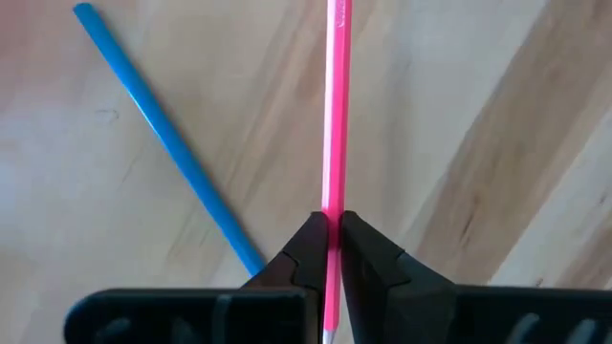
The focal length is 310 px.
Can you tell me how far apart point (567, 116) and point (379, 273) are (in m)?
0.122

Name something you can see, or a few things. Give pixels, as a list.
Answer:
- pink pen (334, 114)

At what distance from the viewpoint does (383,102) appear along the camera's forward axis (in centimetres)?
12.9

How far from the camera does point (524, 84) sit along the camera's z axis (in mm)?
126

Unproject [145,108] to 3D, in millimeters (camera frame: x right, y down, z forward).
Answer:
(-70, -28, 132)

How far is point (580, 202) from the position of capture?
0.439ft

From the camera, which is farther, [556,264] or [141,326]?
[556,264]

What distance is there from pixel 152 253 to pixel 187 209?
0.029 metres

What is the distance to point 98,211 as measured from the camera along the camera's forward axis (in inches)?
5.59

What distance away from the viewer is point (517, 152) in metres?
0.131

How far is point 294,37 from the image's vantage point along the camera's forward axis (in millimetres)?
126

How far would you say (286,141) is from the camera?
0.134 meters

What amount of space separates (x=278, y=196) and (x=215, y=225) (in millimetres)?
32

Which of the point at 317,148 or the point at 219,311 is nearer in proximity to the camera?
the point at 219,311

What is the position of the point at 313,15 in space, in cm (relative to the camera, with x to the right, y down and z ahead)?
(0.2, -6.4, 12.4)

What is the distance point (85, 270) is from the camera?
0.147 metres
